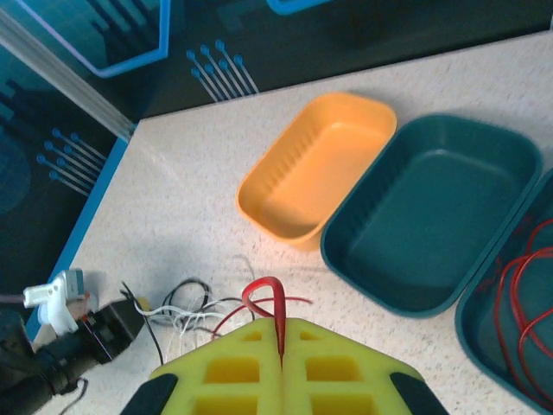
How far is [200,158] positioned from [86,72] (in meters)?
0.368

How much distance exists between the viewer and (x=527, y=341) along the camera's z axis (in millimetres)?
326

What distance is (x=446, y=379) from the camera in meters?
0.345

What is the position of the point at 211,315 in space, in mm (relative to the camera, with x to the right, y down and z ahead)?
(-100, 157, 508)

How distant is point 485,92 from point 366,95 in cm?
17.8

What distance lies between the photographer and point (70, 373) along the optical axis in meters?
0.380

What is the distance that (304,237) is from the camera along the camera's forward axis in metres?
0.424

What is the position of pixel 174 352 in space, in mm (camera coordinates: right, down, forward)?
(-155, 213, 506)

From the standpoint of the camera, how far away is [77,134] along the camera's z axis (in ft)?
2.713

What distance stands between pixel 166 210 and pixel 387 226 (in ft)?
1.411

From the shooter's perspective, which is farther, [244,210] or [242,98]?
[242,98]

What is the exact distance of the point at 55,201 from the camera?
776 millimetres

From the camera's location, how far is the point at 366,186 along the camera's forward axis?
1.423 feet

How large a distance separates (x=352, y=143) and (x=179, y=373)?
20.26 inches

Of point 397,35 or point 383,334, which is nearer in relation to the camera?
point 383,334

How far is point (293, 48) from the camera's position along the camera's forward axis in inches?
24.07
